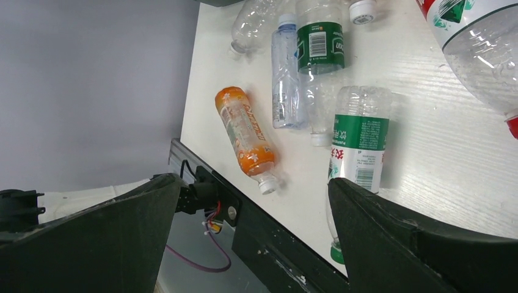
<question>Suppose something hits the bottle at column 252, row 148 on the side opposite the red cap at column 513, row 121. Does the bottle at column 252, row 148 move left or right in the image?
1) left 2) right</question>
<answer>2</answer>
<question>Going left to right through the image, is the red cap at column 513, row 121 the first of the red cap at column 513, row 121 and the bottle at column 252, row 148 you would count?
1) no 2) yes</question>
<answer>1</answer>
